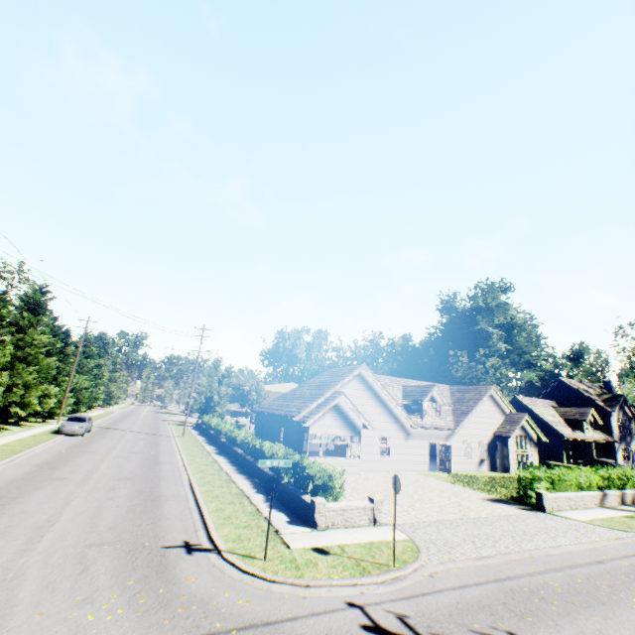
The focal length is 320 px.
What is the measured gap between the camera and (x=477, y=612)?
713cm

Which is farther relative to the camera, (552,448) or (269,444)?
(552,448)

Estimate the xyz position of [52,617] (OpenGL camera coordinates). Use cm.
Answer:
(-485, -548, -580)

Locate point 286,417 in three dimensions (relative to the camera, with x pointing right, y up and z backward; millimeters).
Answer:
(-2209, -7047, -22438)

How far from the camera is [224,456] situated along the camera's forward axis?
23.5 metres

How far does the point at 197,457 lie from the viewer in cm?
2208

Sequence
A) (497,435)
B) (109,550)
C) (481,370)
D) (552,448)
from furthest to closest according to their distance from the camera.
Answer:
(481,370) > (552,448) > (497,435) > (109,550)

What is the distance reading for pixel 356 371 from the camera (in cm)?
2441

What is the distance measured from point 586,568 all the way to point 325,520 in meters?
8.31

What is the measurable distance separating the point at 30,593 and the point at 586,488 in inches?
1006

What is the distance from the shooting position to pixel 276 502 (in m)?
13.6

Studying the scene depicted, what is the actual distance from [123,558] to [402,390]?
1025 inches

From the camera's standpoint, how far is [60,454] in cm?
1959

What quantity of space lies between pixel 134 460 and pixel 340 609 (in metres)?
17.8

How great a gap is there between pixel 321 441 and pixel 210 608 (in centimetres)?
1516

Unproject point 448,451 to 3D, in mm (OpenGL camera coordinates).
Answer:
(10792, -11036, -26062)

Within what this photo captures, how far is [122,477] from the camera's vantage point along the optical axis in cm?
1567

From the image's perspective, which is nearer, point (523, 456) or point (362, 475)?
point (362, 475)

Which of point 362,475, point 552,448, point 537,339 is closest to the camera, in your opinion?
point 362,475

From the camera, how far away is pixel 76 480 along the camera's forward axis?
14484 millimetres

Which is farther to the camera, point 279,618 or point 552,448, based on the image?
point 552,448

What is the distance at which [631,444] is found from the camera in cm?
4034

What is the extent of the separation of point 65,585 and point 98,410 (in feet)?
225
